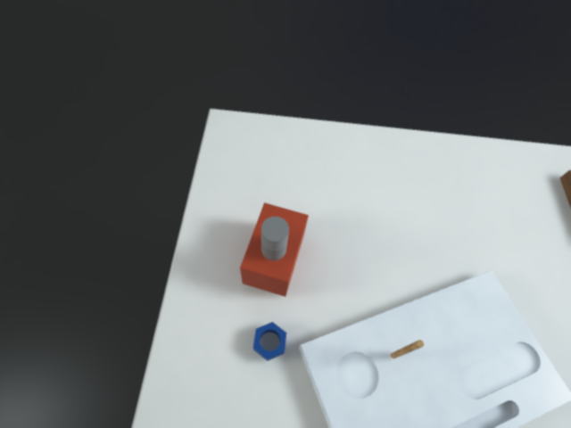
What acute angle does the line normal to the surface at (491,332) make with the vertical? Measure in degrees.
0

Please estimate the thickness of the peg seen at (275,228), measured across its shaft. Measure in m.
0.020

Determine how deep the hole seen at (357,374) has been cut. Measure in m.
0.003

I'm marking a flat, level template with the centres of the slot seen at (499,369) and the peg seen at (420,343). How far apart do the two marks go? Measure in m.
0.085

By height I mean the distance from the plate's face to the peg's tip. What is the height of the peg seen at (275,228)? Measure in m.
0.039

